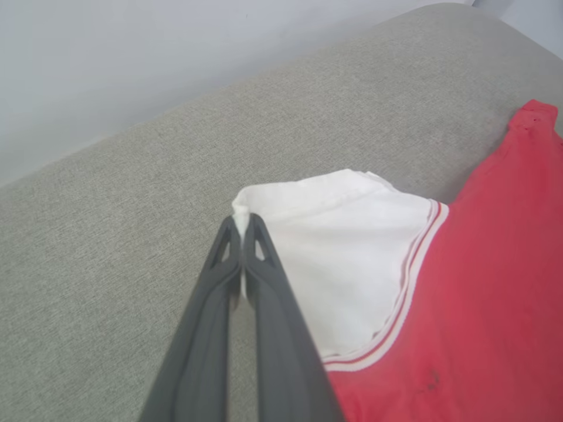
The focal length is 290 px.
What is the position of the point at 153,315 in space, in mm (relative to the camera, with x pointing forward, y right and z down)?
(208, -95, 77)

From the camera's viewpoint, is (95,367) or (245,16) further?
(245,16)

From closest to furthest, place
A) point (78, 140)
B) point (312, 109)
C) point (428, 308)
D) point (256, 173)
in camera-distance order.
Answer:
point (428, 308) → point (256, 173) → point (312, 109) → point (78, 140)

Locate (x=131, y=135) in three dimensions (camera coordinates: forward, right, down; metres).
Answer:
(0.298, -0.163, -0.083)

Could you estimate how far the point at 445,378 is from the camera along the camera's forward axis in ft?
0.70

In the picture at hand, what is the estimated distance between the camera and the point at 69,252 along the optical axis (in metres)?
0.22

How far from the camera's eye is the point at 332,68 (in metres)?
0.38

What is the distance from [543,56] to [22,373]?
2.396 feet

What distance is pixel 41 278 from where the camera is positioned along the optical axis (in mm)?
211

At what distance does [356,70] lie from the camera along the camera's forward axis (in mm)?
377

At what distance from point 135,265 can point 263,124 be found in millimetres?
192

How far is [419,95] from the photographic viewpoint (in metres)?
0.36

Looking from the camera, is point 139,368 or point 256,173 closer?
point 139,368

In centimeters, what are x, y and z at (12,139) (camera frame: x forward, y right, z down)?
(36.8, -38.4, -10.2)

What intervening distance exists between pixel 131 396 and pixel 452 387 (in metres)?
0.22

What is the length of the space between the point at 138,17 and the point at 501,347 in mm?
524

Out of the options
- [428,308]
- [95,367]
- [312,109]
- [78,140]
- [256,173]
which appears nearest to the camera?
[95,367]

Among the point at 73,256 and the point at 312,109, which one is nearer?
the point at 73,256

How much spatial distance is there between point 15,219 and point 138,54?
286mm

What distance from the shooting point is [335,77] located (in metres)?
0.37

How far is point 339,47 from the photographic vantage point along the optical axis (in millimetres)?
404

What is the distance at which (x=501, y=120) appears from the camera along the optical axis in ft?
1.17

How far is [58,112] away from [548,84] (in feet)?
2.29
